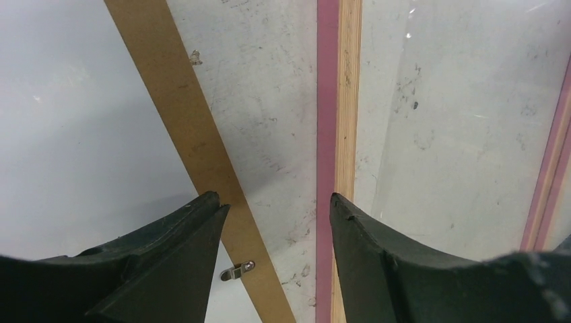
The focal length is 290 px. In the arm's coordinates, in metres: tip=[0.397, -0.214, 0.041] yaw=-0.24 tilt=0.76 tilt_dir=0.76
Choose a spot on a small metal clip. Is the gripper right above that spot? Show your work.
Small metal clip: pixel (231, 274)
Spot straight below the gripper: (253, 181)
Error right in the image ≈ -0.017 m
Error up in the image ≈ -0.058 m
Image right, in the arm's axes = (cos(yaw), sin(yaw)) = (cos(-0.24), sin(-0.24)) = (0.971, -0.238)
Image up, in the arm's axes = (-sin(yaw), cos(yaw)) = (0.238, 0.971)
Move = error right · image right + error up · image up = -0.017 · (0.971, -0.238) + (-0.058) · (0.238, 0.971) = (-0.030, -0.052) m
Goal = tip + move = (0.397, -0.214) + (-0.030, -0.052) = (0.367, -0.266) m
Length of the move = √((-0.030)² + (-0.052)²) = 0.060 m
Lined up (within 0.02 m)? 0.060 ≥ 0.02, so no
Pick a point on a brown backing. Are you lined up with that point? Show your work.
Brown backing: pixel (141, 16)
Spot straight below the gripper: (253, 181)
Error right in the image ≈ -0.052 m
Error up in the image ≈ 0.085 m
Image right, in the arm's axes = (cos(yaw), sin(yaw)) = (cos(-0.24), sin(-0.24)) = (0.971, -0.238)
Image up, in the arm's axes = (-sin(yaw), cos(yaw)) = (0.238, 0.971)
Move = error right · image right + error up · image up = -0.052 · (0.971, -0.238) + 0.085 · (0.238, 0.971) = (-0.030, 0.095) m
Goal = tip + move = (0.397, -0.214) + (-0.030, 0.095) = (0.367, -0.119) m
Length of the move = √((-0.030)² + 0.095²) = 0.100 m
Lined up (within 0.02 m)? 0.100 ≥ 0.02, so no
